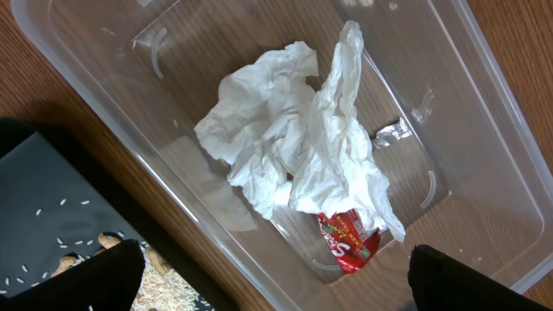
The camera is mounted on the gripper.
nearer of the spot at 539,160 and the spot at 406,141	the spot at 539,160
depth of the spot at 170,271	25.3 centimeters
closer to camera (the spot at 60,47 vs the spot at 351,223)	the spot at 60,47
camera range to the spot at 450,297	7.5 centimeters
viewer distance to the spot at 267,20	22.9 centimeters
